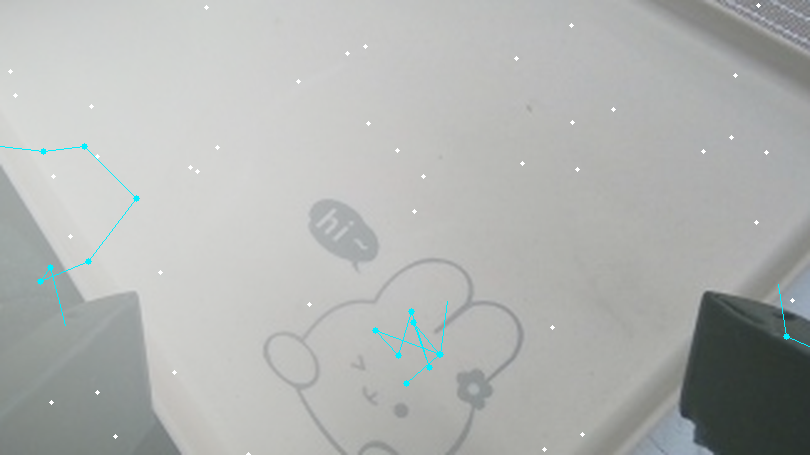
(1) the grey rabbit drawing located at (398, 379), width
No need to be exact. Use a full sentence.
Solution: The breadth of the grey rabbit drawing located at (398, 379) is about 7 centimeters.
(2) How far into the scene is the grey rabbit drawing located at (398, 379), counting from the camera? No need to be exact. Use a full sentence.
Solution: As far as I can tell, the grey rabbit drawing located at (398, 379) is 17 centimeters from the camera.
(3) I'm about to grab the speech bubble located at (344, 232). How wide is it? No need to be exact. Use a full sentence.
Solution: The real width of the speech bubble located at (344, 232) is roughly 2 centimeters.
